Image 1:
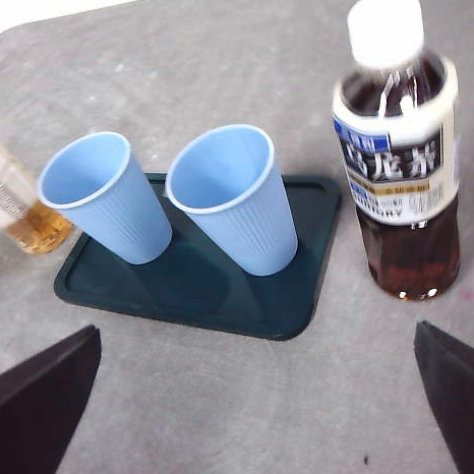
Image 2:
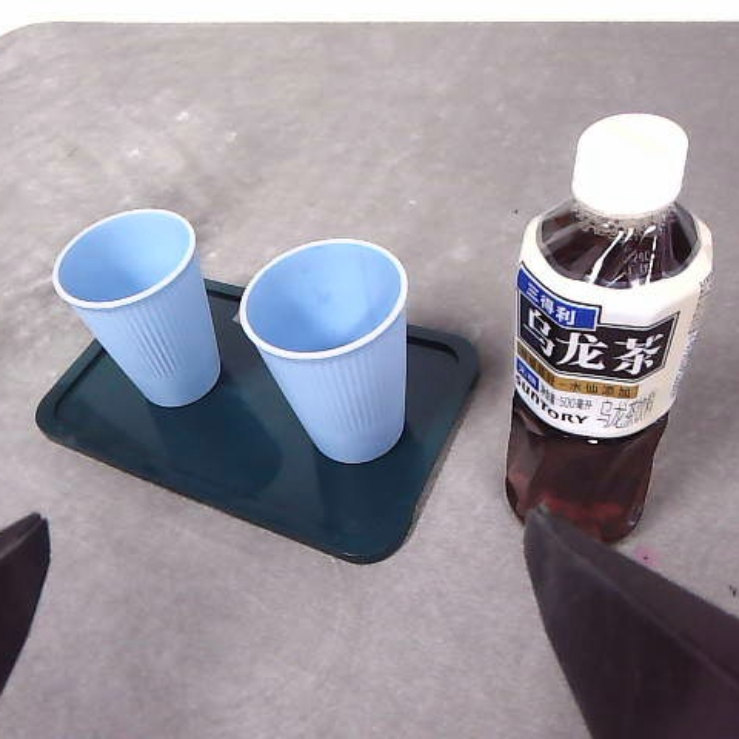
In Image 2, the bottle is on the right.
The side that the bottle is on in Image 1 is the right.
